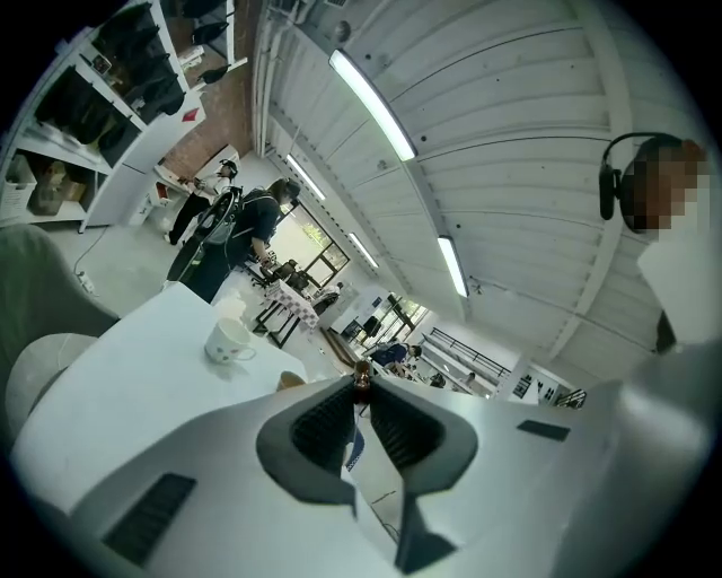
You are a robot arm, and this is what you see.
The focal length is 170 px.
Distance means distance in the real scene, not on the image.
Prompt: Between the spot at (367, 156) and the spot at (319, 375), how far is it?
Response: 3.6 m.

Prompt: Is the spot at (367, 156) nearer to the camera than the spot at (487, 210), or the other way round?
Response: The spot at (487, 210).

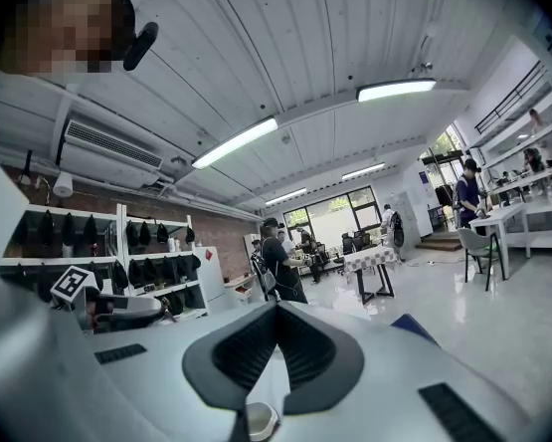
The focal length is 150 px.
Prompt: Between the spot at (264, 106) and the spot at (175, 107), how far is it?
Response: 1.0 m.

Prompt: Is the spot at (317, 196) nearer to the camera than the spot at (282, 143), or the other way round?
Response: The spot at (282, 143).

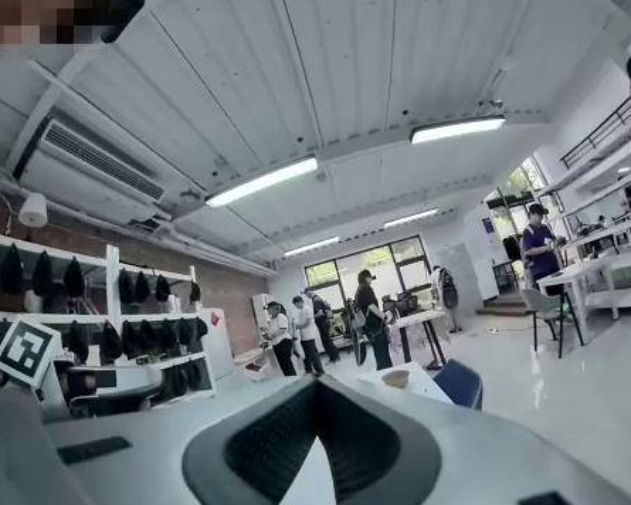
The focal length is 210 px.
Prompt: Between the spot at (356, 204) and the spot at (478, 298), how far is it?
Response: 3.7 m.

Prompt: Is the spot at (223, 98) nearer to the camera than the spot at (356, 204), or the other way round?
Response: The spot at (223, 98).

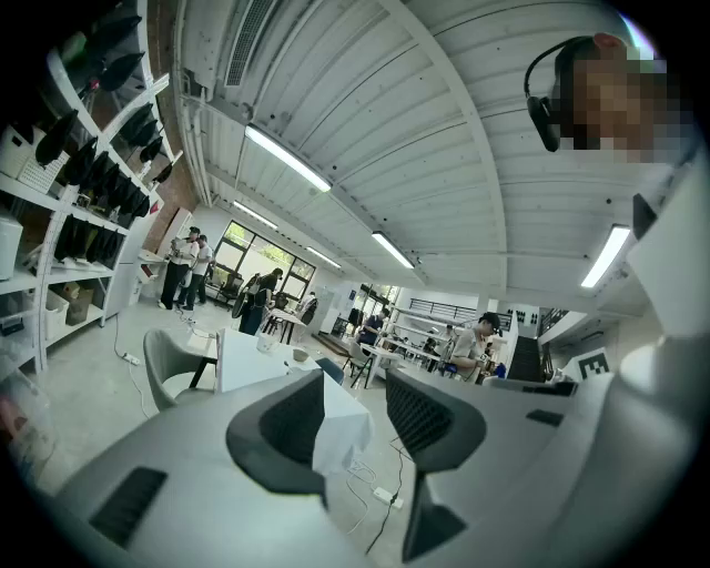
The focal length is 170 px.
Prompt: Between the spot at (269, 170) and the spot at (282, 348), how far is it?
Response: 2.9 m.

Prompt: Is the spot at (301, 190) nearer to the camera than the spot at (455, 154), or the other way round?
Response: The spot at (455, 154).

